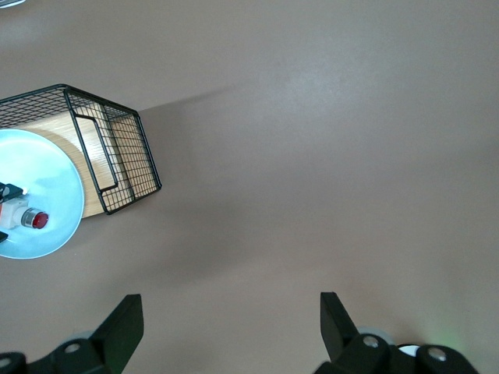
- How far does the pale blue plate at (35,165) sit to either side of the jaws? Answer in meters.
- Left: 0.290 meters.
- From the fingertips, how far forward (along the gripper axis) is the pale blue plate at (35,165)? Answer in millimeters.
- 268 millimeters.
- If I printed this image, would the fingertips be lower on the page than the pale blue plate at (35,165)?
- Yes.
